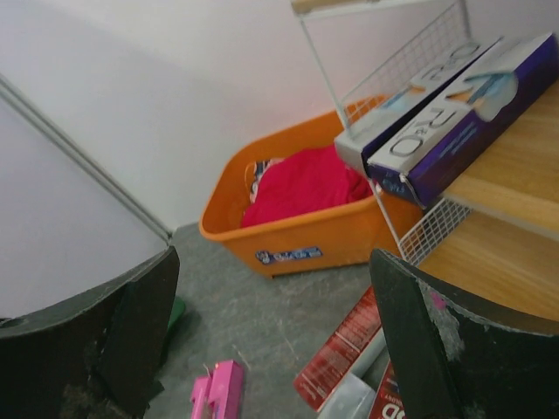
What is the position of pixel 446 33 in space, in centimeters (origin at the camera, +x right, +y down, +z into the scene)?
(26.4, -27.6, 52.7)

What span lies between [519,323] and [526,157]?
252 millimetres

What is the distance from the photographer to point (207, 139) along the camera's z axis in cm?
77.6

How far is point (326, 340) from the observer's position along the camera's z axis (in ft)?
1.731

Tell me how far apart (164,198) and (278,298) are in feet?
1.626

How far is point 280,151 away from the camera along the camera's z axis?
740 millimetres

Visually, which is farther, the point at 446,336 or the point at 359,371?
the point at 359,371

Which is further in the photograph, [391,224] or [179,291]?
[179,291]

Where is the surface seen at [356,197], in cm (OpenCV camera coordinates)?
(12.1, -1.9, 52.2)

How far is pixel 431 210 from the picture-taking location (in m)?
0.487

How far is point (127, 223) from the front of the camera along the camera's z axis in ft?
3.183

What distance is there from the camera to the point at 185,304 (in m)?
0.721

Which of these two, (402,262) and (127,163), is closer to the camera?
(402,262)

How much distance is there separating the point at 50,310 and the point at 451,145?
283 mm

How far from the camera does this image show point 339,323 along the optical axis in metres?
0.536

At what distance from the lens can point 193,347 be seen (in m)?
0.664

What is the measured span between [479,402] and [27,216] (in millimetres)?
918
